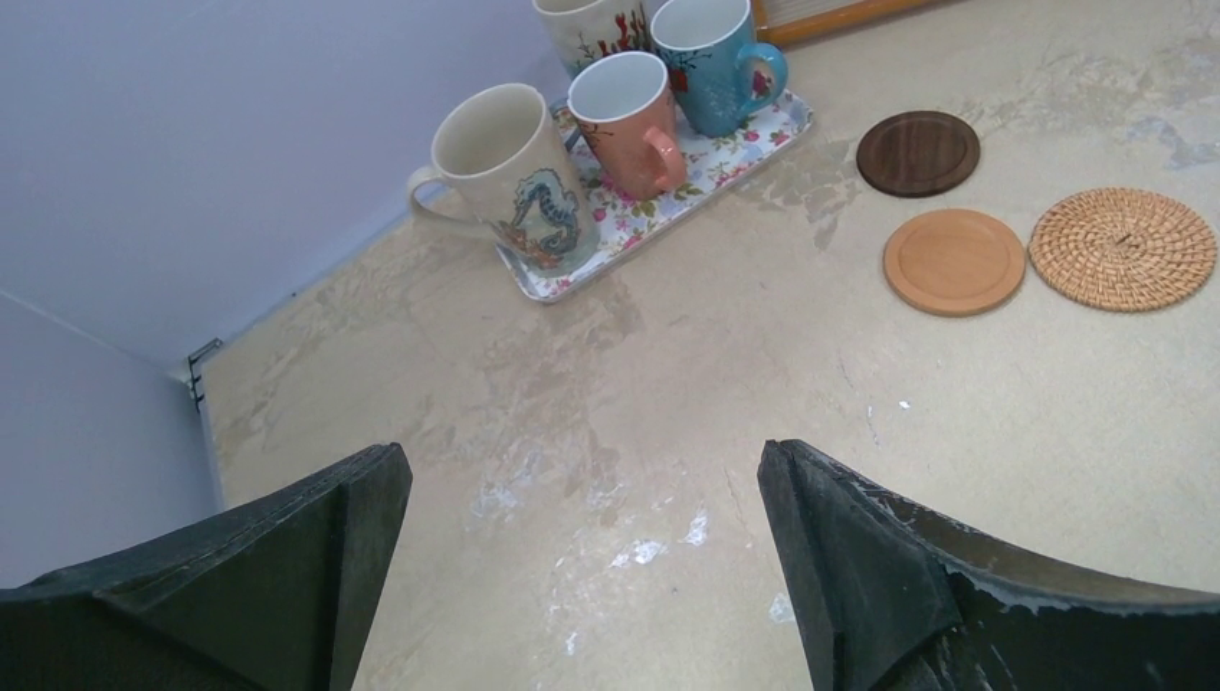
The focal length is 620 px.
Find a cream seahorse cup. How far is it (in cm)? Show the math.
Location: (494, 123)
Edge pixels: (436, 134), (589, 206)
Span in pixels = sqrt((589 - 436)^2 + (206 - 134)^2) = 169 px
True span: about 12.8 cm
Depth = focal length * true span / span in pixels = 620 * 12.8 / 169 = 47.0 cm
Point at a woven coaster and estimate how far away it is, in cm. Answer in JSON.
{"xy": [1124, 244], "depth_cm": 40.0}
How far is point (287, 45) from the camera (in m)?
0.53
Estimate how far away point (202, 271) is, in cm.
61.6
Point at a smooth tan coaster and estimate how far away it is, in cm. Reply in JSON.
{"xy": [954, 252], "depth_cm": 43.4}
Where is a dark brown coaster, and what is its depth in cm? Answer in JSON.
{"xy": [917, 154], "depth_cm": 48.6}
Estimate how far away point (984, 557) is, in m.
0.08
